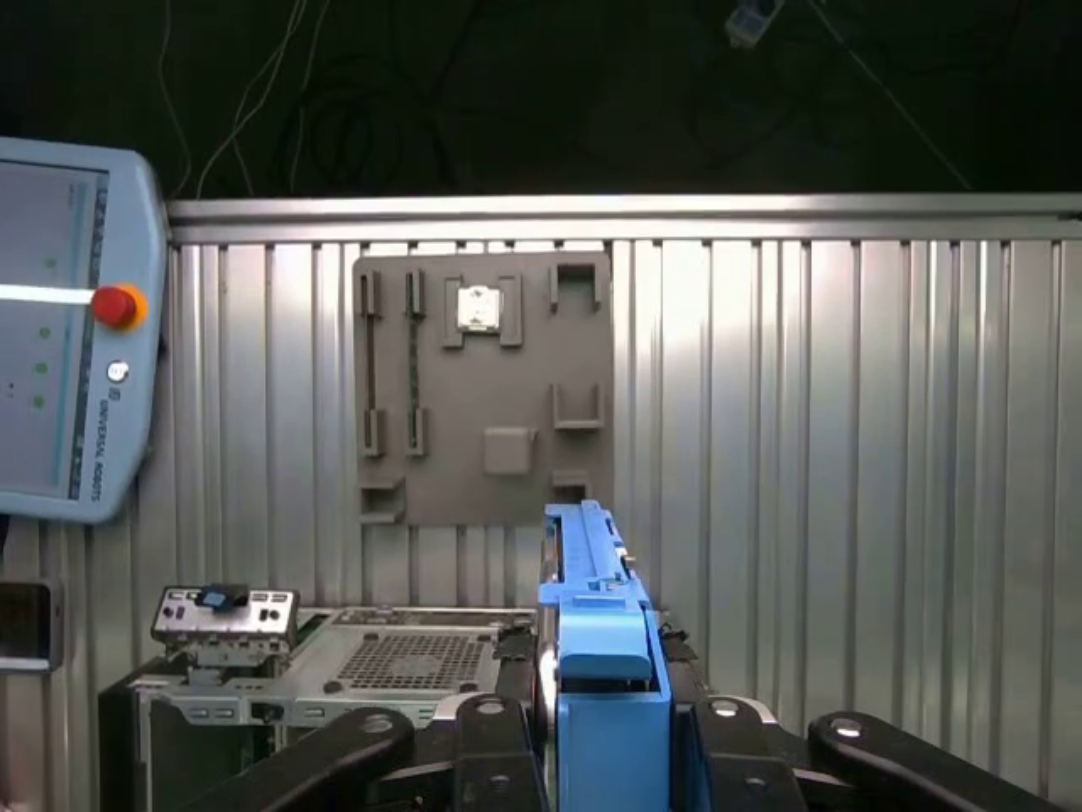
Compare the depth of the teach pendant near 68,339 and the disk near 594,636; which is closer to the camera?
The disk.
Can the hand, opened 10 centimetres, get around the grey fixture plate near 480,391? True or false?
False.
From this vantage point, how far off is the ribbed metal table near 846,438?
~53.9 centimetres.
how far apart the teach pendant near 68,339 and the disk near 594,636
~56.3 centimetres.
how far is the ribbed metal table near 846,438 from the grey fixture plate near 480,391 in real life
~29.8 centimetres.
